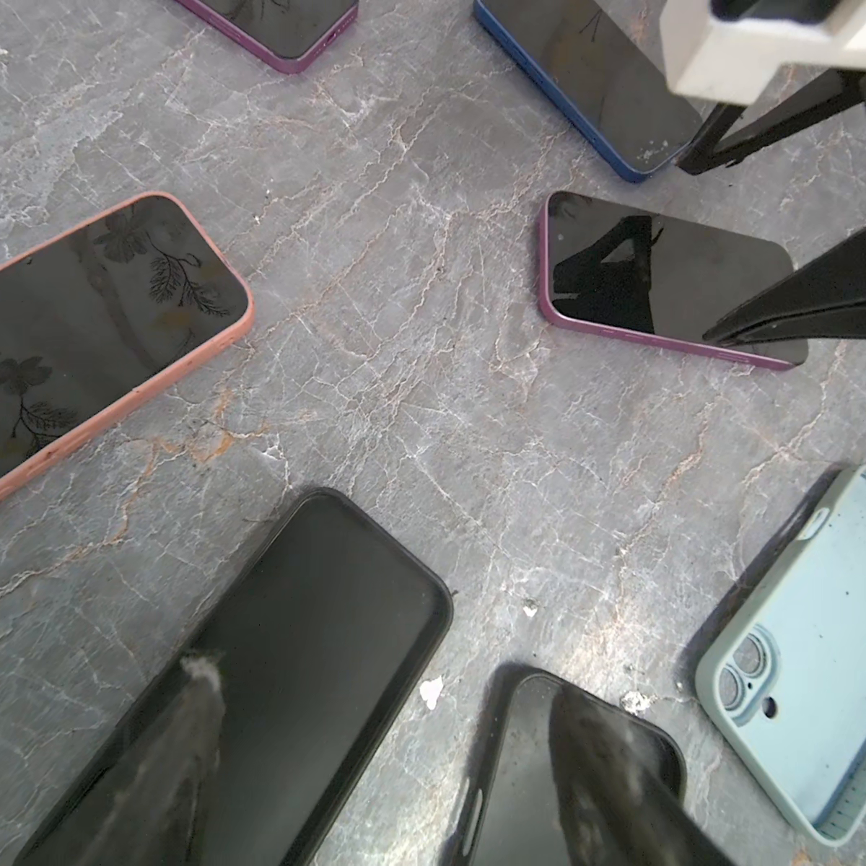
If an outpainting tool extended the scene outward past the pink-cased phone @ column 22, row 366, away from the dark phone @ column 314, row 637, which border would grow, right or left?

left

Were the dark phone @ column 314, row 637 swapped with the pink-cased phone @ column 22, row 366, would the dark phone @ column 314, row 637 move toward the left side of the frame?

yes

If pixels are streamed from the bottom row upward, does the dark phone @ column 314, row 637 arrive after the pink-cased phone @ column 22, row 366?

no

